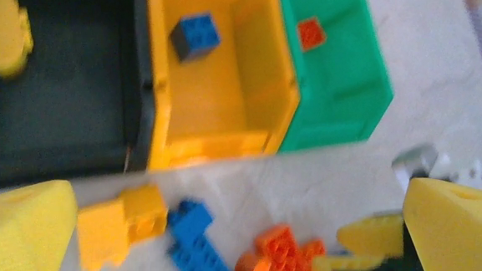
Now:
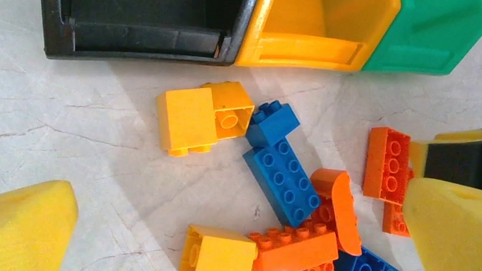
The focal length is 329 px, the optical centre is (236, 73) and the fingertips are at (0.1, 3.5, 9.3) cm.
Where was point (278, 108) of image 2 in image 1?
[192, 207]
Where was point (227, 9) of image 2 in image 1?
[134, 124]
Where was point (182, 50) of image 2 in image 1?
[92, 168]
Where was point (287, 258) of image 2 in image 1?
out of view
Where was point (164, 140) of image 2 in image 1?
[78, 258]
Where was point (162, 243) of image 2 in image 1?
out of view
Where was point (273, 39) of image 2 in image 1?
[180, 145]
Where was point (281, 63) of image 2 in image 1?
[194, 162]
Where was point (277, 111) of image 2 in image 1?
[191, 211]
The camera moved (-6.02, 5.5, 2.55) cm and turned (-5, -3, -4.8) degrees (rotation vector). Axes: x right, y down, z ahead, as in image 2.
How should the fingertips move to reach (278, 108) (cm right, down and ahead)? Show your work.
Match in image 1: (192, 207)
Lens distortion: small
Corrected for the turn = (192, 207) rotated by (5, 3, 4.8) degrees = (201, 171)
Shift in x = 201 − 278 = -77 px
Pixels from centre = 201 − 236 = -35 px
Depth = (focal length × move right − pixels from centre × move ahead) / shift = (329 × (-6.02) − (-35) × 2.55) / (-77) = (-1980.58 − (-89.25)) / (-77) = -1891.33 / (-77) = 24.6 cm
Right of the camera = (x − centre x) × depth / focal length = (278 − 236) × 24.6 / 329 = 3.1 cm
Down from the camera = (y − centre y) × depth / focal length = (108 − 73) × 24.6 / 329 = 2.6 cm
From the fingertips = (right, down, depth) − fingertips = (3.1, 2.6, 24.6) − (0.1, 3.5, 9.3) = (3.0, -0.9, 15.3) cm
Would the fingertips close on that exact spot? no
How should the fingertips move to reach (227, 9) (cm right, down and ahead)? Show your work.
Match in image 1: (134, 124)
Lens distortion: small
Corrected for the turn = (134, 124) rotated by (5, 3, 4.8) degrees = (151, 87)
Shift in y = 87 − 9 = 78 px
Pixels from centre = 87 − 73 = 14 px
Depth = (focal length × move down − pixels from centre × move ahead) / shift = (329 × 5.5 − 14 × 2.55) / 78 = (1809.5 − 35.7) / 78 = 1773.8 / 78 = 22.7 cm
Right of the camera = (x − centre x) × depth / focal length = (227 − 236) × 22.7 / 329 = -0.6 cm
Down from the camera = (y − centre y) × depth / focal length = (9 − 73) × 22.7 / 329 = -4.4 cm
From the fingertips = (right, down, depth) − fingertips = (-0.6, -4.4, 22.7) − (0.1, 3.5, 9.3) = (-0.7, -7.9, 13.4) cm
Would the fingertips close on that exact spot? no
